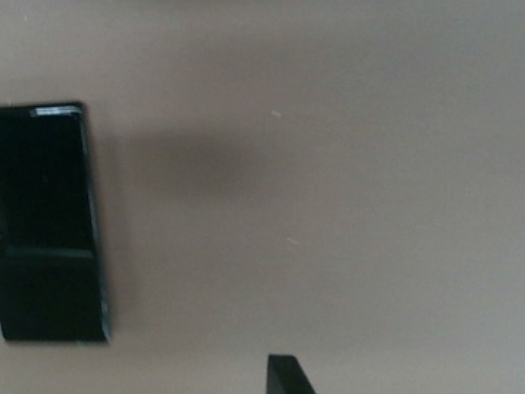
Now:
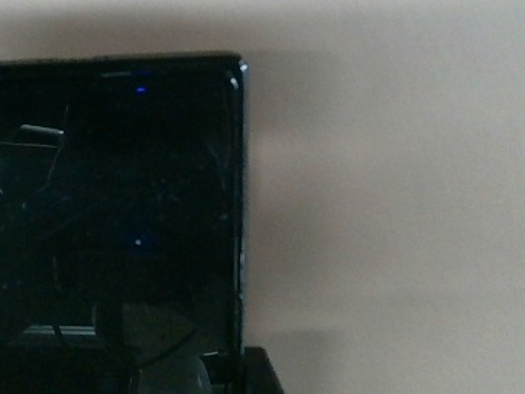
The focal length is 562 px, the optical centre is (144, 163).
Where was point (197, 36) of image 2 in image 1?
[51, 72]
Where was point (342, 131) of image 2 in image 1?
[122, 113]
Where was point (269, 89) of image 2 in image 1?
[87, 95]
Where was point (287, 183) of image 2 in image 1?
[100, 137]
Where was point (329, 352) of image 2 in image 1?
[131, 217]
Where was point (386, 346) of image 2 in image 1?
[159, 214]
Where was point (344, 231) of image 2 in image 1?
[130, 159]
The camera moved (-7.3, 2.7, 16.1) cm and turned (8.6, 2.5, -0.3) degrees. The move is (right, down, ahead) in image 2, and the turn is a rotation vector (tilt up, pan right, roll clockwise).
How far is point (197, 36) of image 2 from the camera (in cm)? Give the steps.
In image 1: (51, 72)
Lens distortion: small
Without the rotation = (51, 72) rotated by (-8.6, -2.5, 0.3) degrees = (27, 156)
Disparity in x = 27 - 197 = -170 px
Pixels from centre = 27 - 144 = -117 px
Depth = (focal length * move right - pixels from centre * move ahead) / disparity = (562 * (-7.3) - (-117) * 16.1) / (-170) = (-4102.6 - (-1883.7)) / (-170) = -2218.9 / (-170) = 13.1 cm
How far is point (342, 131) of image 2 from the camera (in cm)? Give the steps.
In image 1: (122, 113)
Lens distortion: small
Without the rotation = (122, 113) rotated by (-8.6, -2.5, 0.3) degrees = (97, 197)
Disparity in x = 97 - 342 = -245 px
Pixels from centre = 97 - 144 = -47 px
Depth = (focal length * move right - pixels from centre * move ahead) / disparity = (562 * (-7.3) - (-47) * 16.1) / (-245) = (-4102.6 - (-756.7)) / (-245) = -3345.9 / (-245) = 13.7 cm
